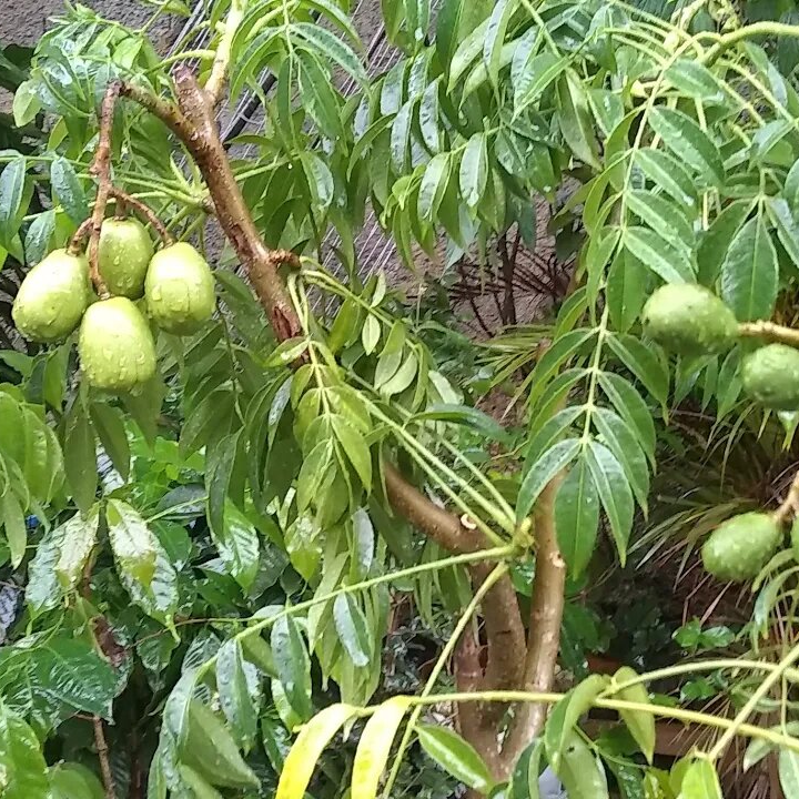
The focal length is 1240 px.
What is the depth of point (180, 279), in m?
1.20
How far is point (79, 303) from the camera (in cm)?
118.6
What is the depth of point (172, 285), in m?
1.20
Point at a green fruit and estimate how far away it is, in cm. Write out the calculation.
Location: (689, 320)
Edge pixels: (645, 306), (737, 335)
Apparent size = sqrt((737 - 645)^2 + (335 - 306)^2) = 96 px
Real size: about 6.3 cm
Depth = focal length * real size / apparent size = 1240 * 6.3 / 96 = 81.4 cm
